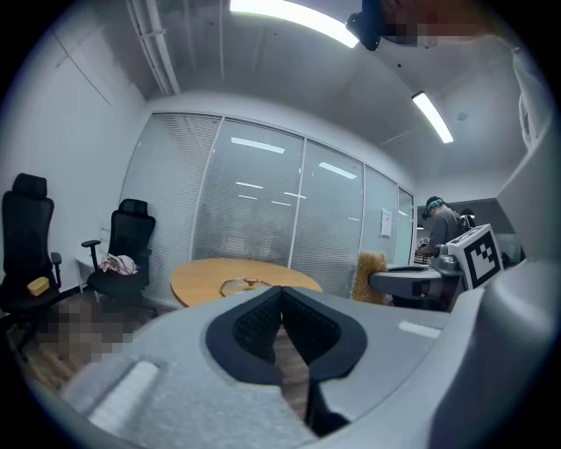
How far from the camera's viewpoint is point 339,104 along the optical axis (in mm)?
1847

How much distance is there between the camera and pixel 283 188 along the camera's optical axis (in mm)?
1543

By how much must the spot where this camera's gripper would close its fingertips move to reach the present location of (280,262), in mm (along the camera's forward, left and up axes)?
(1392, 17, -427)

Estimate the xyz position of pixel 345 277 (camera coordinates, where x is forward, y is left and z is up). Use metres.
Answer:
(1.750, -0.955, -0.826)

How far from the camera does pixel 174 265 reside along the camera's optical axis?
3.925ft

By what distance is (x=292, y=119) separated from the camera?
63.90 inches

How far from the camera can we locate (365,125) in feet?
6.57

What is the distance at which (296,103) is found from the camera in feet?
5.42

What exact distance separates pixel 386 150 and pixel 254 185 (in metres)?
2.86

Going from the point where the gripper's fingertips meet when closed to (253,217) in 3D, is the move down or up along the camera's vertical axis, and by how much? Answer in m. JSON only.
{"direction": "up", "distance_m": 0.103}

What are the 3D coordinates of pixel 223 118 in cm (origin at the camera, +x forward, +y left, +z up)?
(135.3, 73.2, 130.5)

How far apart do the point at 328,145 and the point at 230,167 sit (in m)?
1.41

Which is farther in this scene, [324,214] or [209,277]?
[324,214]

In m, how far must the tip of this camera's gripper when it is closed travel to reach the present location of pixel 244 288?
0.68

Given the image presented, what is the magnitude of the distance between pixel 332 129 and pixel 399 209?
2073mm

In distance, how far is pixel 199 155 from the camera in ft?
4.23

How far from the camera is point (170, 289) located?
1.16m

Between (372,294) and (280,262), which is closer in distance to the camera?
(372,294)

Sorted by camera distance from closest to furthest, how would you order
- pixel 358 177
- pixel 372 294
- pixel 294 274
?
pixel 372 294 < pixel 294 274 < pixel 358 177

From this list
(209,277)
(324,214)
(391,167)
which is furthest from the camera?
(391,167)

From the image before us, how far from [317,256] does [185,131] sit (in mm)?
2309

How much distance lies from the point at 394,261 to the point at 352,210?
1598 mm

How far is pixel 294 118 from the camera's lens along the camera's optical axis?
64.24 inches

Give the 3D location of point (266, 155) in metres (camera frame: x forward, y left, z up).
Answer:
(1.502, 0.179, 0.799)

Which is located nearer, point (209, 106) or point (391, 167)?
point (209, 106)

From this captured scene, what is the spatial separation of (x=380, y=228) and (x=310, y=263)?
1479mm

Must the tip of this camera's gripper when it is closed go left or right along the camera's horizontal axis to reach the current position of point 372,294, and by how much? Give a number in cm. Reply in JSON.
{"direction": "right", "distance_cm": 12.7}
